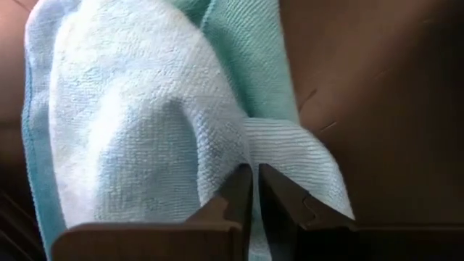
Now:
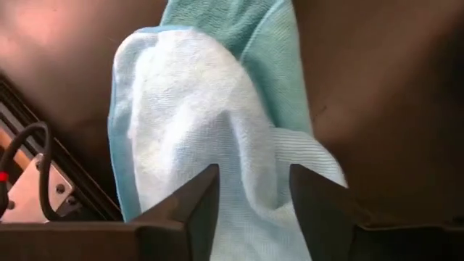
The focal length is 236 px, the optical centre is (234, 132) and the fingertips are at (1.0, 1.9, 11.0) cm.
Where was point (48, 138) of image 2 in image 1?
out of view
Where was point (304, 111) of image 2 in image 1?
[287, 94]
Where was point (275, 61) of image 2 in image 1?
[247, 27]
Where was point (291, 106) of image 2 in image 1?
[271, 88]
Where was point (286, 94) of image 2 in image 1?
[262, 73]
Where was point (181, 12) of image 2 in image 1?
out of view
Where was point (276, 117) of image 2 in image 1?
[252, 102]
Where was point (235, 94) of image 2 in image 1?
[189, 73]
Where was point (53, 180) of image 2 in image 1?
out of view
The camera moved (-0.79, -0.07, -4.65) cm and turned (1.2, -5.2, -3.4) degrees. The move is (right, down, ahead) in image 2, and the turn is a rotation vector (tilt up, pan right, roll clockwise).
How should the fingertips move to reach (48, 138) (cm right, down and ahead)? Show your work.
In image 1: out of view, so can't triangulate
Depth by eye ~ 22.4 cm
Right of the camera ~ -17.9 cm
Down from the camera ~ 0.6 cm
Offset = (right, down, depth) - fingertips = (-17.9, 0.6, 22.4) - (1.0, 1.9, 11.0) = (-18.9, -1.3, 11.4) cm
Would closing now pinch that exact spot? no
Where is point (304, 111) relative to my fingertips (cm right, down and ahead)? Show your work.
In image 1: (287, 94)
Lens distortion: small
With the camera's turn undone = (287, 94) rotated by (-1.2, 5.2, 3.4) degrees = (312, 102)
Shift in y = 102 - 111 = -9 px, too small to triangulate
Depth by eye ~ 17.3 cm
Right of the camera = (x - centre x) * depth / focal length = (304 - 234) * 17.3 / 236 = 5.1 cm
Down from the camera = (y - centre y) * depth / focal length = (111 - 132) * 17.3 / 236 = -1.5 cm
Offset = (right, down, depth) - fingertips = (5.1, -1.5, 17.3) - (1.0, 1.9, 11.0) = (4.1, -3.4, 6.3) cm
Would closing now pinch that exact spot? no
